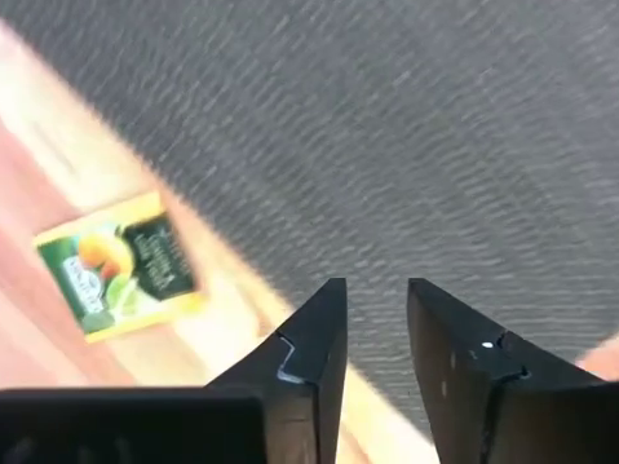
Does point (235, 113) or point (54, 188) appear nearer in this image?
point (235, 113)

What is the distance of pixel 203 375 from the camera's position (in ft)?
0.805

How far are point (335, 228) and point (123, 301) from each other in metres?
0.123

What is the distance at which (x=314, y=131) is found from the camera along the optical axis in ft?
0.639

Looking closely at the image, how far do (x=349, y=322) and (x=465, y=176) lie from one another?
95 millimetres

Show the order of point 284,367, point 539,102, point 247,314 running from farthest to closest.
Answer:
point 247,314 → point 539,102 → point 284,367

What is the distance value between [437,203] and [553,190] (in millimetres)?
53

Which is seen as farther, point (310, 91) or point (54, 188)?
point (54, 188)

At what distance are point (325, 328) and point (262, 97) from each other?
143 millimetres

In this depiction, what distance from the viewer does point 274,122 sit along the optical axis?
19.6 cm

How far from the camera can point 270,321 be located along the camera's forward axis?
0.747ft

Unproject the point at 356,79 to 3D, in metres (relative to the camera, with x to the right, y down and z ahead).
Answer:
(0.021, -0.068, 0.185)

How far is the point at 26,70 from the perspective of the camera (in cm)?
20.8

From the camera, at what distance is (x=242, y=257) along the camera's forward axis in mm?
219

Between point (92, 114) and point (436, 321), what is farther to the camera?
point (92, 114)

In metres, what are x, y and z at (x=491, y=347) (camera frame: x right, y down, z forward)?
(0.030, 0.019, 0.068)

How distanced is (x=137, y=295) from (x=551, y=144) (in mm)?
219

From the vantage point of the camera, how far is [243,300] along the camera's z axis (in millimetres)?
226

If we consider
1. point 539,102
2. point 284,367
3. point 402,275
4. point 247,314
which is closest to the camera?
point 284,367

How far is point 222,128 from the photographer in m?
0.201

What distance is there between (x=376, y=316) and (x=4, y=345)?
21.8 centimetres

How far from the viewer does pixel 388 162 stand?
193 millimetres

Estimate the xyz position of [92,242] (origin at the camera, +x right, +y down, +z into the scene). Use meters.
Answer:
(-0.112, 0.005, 0.228)
